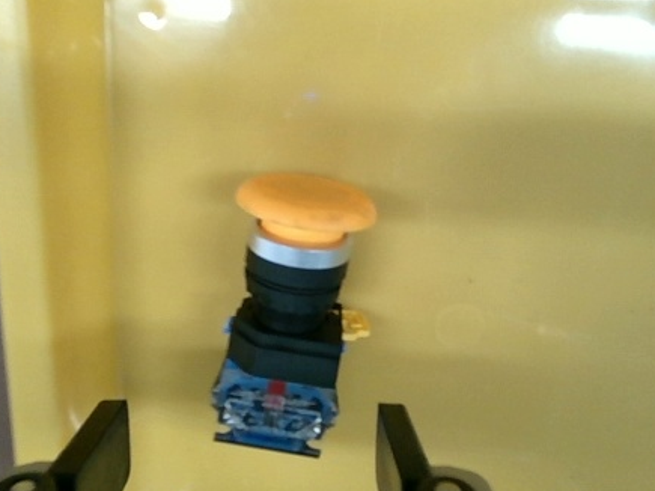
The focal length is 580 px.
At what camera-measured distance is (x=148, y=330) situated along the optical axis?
194mm

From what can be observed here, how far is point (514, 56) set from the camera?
0.17 metres

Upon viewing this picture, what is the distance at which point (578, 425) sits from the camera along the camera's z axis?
0.670 ft

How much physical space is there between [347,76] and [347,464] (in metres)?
0.13

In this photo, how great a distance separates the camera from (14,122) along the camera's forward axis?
0.485 ft

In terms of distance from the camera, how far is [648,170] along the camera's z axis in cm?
17.9

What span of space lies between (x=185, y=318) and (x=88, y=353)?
0.106 feet

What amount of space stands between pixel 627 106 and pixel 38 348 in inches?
7.35

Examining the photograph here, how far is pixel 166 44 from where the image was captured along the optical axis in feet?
0.55

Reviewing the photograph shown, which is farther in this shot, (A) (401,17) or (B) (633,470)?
(B) (633,470)

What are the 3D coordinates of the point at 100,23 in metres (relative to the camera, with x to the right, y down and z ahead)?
(-0.065, -0.064, 0.160)

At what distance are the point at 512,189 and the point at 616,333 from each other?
6.0cm

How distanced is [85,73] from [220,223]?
2.35 inches

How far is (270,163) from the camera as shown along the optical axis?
17.7 centimetres

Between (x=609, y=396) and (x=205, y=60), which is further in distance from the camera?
(x=609, y=396)

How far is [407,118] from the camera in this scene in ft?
0.57

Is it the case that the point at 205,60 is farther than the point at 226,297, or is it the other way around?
the point at 226,297

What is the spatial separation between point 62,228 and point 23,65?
46 mm

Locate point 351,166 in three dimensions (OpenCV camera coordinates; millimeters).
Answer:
(7, -24, 178)

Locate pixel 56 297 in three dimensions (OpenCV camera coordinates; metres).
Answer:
(-0.079, 0.015, 0.166)

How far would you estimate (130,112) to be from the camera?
17.2 cm
